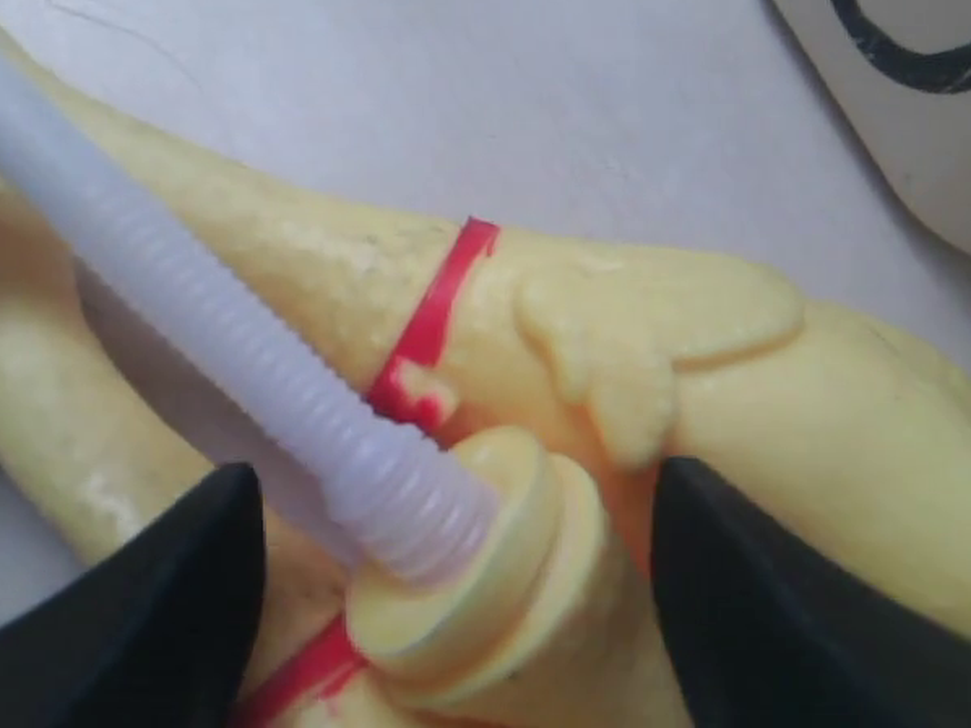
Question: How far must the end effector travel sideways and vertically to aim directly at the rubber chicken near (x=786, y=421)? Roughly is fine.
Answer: Translate 5 cm to the right and 1 cm up.

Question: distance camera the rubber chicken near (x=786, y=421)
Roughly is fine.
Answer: About 12 cm from the camera.

